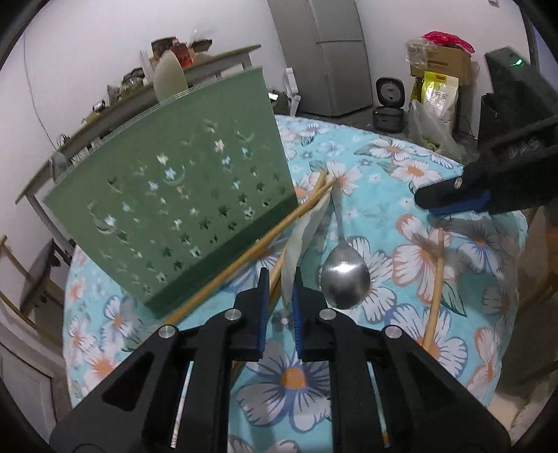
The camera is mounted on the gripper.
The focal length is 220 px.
Estimate the distance from the camera to the spot at pixel column 224, row 244.
A: 174mm B: 374mm C: 81mm D: 802mm
Answer: A: 174mm
In this picture, how far from the camera is the metal spoon at column 345, row 278?
A: 130mm B: 75mm
Answer: A: 130mm
What is the depth value of the spot at pixel column 425, row 191?
A: 114mm B: 61mm C: 213mm
Answer: A: 114mm
Is the cluttered side table at column 139, row 93 at a shallower depth than the rice cooker at column 389, row 104?
A: Yes B: No
Answer: A: Yes
Distance between the cluttered side table at column 139, row 93 and the spot at pixel column 368, row 226 please
A: 412mm B: 787mm
Answer: B: 787mm
Measure how much further back the spot at pixel column 317, row 81 is relative to the green star-cut utensil holder at column 167, row 208.
A: 1485mm B: 2105mm C: 1048mm
Answer: A: 1485mm
Please give distance of the fridge at column 324, row 52 from the metal spoon at column 345, row 278.
A: 1102mm B: 1905mm C: 637mm
Answer: B: 1905mm
